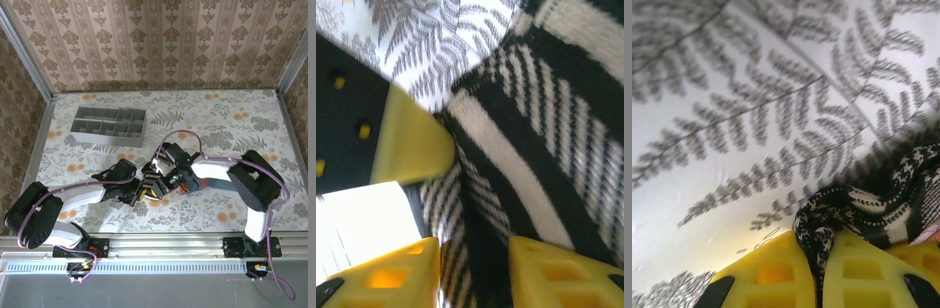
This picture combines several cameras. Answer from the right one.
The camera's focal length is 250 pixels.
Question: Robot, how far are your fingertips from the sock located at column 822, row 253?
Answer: 1.9cm

